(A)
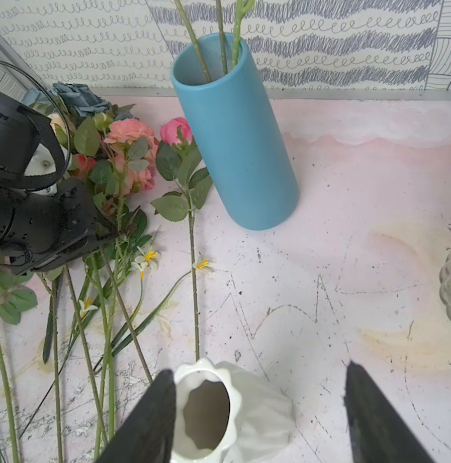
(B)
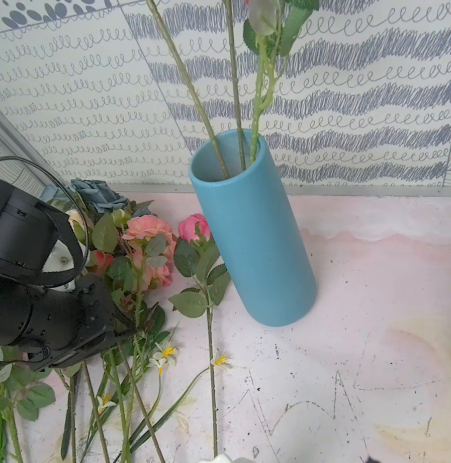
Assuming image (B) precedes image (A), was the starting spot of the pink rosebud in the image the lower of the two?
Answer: yes
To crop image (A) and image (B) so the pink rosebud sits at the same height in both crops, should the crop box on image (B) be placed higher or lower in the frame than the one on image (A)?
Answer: lower
